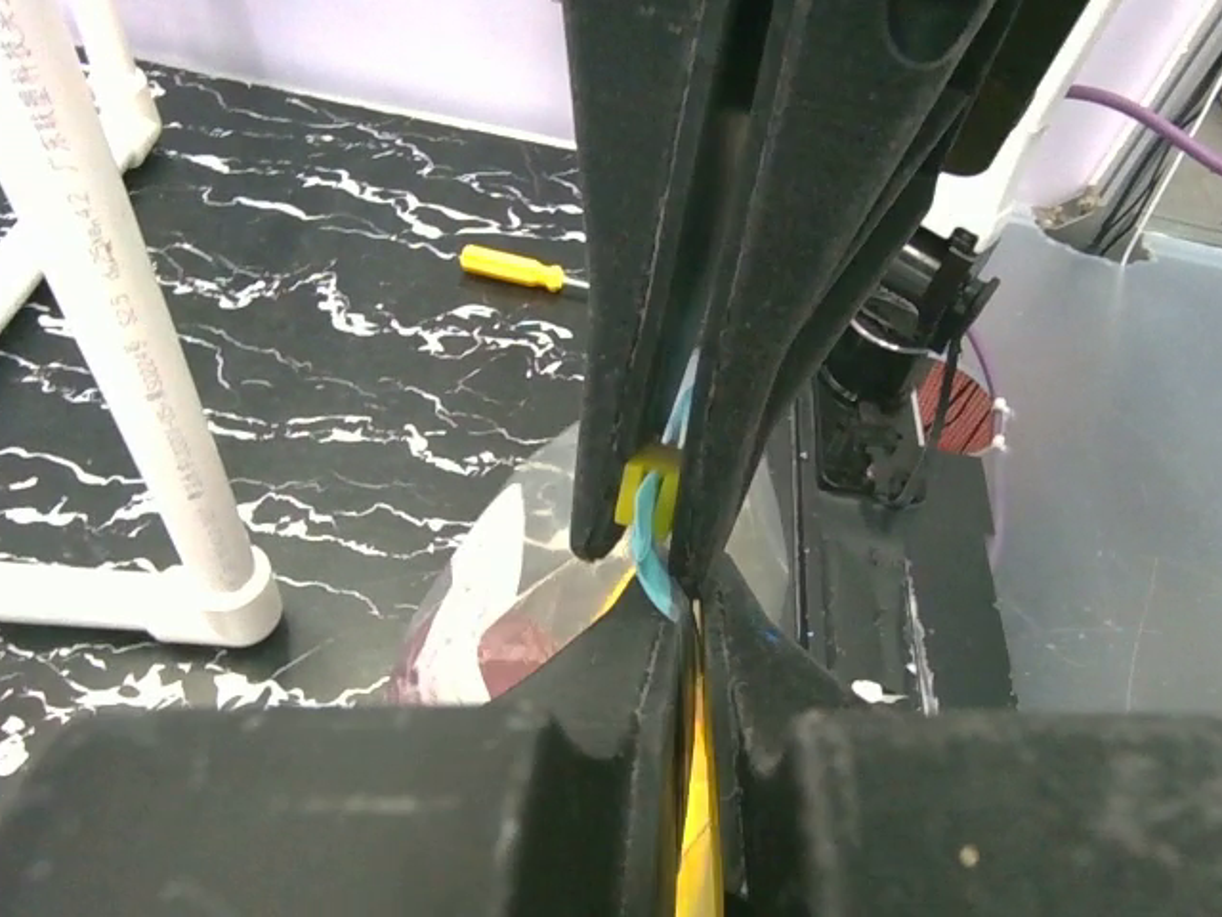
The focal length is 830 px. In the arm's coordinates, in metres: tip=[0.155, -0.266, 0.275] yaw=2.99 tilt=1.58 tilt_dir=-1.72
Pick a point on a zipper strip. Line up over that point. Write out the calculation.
Zipper strip: pixel (655, 556)
Spot straight below the gripper: (691, 564)
Error right in the picture ≈ -0.010 m
Error up in the picture ≈ -0.020 m
Picture right, in the arm's axes = (cos(yaw), sin(yaw)) = (cos(2.99), sin(2.99)) = (-0.989, 0.151)
Picture up, in the arm's axes = (-sin(yaw), cos(yaw)) = (-0.151, -0.989)
Move = error right × picture right + error up × picture up = -0.010 × (-0.989, 0.151) + (-0.020) × (-0.151, -0.989) = (0.013, 0.018) m
Target = tip + move = (0.155, -0.266) + (0.013, 0.018) = (0.168, -0.248) m
Length of the move = √(0.013² + 0.018²) = 0.022 m
Lined up before moving (within 0.02 m)? 0.022 ≥ 0.02, so no
